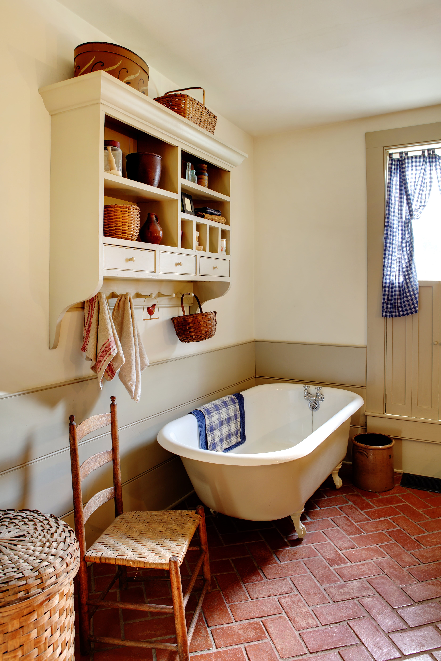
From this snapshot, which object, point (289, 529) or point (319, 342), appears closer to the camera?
point (289, 529)

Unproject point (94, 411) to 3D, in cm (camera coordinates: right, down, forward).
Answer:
(-64, 41, 215)

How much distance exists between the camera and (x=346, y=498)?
2973mm

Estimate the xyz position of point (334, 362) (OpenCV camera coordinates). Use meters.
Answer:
(0.96, 0.27, 3.53)

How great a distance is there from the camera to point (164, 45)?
2256 millimetres

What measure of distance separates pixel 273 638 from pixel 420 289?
2509mm

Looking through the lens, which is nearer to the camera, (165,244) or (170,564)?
(170,564)

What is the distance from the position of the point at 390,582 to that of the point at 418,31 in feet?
9.13

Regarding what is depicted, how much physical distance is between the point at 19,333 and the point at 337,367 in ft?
8.36

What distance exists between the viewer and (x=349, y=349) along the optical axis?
136 inches

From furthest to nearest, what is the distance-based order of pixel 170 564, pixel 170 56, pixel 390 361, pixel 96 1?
pixel 390 361, pixel 170 56, pixel 96 1, pixel 170 564

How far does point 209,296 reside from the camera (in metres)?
2.88

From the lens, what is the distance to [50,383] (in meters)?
1.92

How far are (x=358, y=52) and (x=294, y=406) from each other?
242 cm

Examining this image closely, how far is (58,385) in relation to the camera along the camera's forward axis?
1942 millimetres

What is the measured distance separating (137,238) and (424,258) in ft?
7.48

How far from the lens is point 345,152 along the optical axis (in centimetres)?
340

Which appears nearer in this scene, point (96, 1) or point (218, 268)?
point (96, 1)

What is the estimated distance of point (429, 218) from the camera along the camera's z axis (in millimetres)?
3211

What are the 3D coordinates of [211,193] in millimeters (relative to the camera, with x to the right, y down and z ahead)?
(-53, -838, 2570)

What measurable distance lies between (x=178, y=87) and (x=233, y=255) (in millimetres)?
1280

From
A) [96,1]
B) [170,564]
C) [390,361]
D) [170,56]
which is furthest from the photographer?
[390,361]

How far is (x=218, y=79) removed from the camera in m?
2.66
